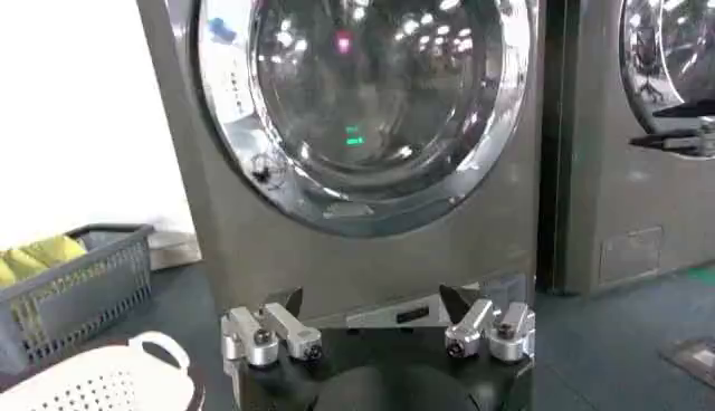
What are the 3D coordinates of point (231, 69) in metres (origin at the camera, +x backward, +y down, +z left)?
(-0.541, -0.201, 0.182)

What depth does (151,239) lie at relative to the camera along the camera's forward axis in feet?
4.461

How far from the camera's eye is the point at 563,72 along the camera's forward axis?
2.396 ft

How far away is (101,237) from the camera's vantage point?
1.242 meters

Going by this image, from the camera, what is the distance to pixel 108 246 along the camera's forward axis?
102.3cm

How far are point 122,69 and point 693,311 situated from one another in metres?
1.657

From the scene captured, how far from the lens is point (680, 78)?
0.764 metres

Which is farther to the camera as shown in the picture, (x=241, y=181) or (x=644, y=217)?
(x=644, y=217)

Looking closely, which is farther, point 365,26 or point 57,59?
point 57,59

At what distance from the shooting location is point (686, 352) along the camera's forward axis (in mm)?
663

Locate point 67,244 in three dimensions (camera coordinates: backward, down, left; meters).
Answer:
(-1.155, 0.121, 0.909)

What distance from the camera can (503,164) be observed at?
72.6 centimetres

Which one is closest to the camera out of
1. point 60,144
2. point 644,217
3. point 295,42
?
point 295,42

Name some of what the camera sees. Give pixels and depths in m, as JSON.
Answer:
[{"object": "dryer door", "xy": [369, 102], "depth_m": 0.637}]

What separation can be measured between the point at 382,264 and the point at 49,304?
2.772ft

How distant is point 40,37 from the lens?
1103 mm

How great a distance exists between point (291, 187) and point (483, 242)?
41.2 centimetres

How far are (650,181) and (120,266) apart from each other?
55.06 inches
